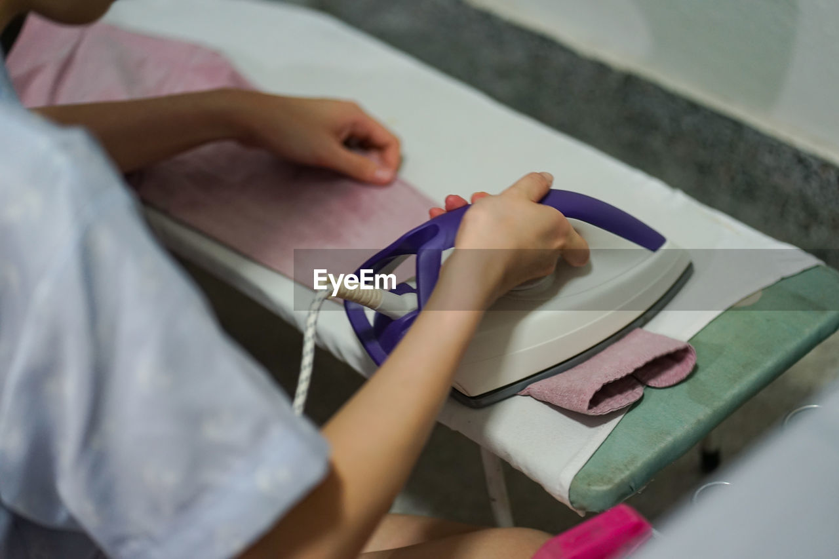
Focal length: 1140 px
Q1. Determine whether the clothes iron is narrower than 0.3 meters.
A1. yes

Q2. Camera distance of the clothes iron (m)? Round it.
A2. 0.84

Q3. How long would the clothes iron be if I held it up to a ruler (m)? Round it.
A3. 0.25

